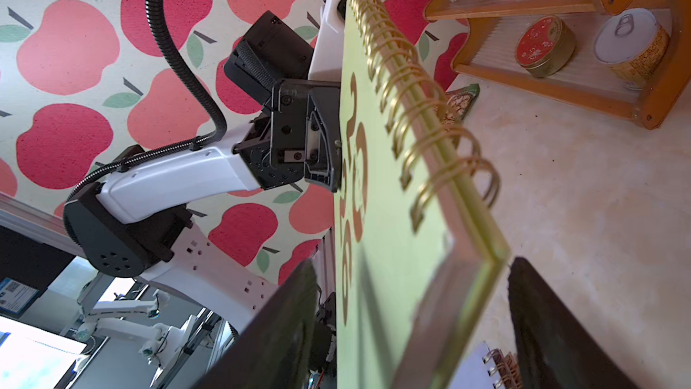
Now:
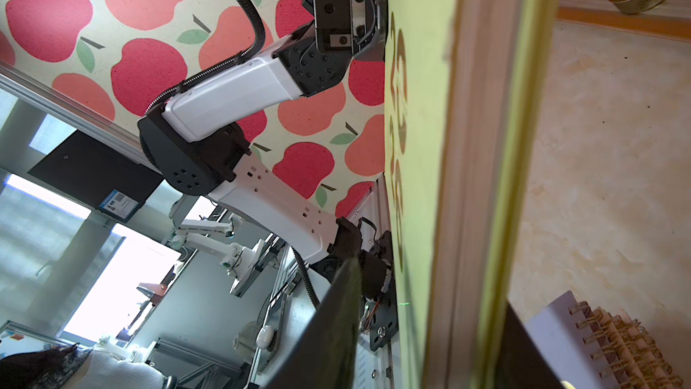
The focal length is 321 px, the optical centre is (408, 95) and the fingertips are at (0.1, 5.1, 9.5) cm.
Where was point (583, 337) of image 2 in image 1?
[493, 382]
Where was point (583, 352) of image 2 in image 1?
out of view
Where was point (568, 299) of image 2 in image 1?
[482, 349]
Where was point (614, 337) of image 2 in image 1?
[520, 378]
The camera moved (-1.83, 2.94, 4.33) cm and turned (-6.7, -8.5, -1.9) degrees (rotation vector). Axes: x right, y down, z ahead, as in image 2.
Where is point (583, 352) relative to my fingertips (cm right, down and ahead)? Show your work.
Same point in image 1: out of view, so can't triangulate
Depth by eye ≈ 20.3 cm
Right of the camera ≈ 11.0 cm
Down from the camera ≈ 15.2 cm
From the fingertips = (right, down, depth) - fingertips = (11.0, 15.2, 20.3) - (0.1, 5.1, 9.5) = (10.9, 10.1, 10.8) cm
Would the fingertips close on that exact spot? no
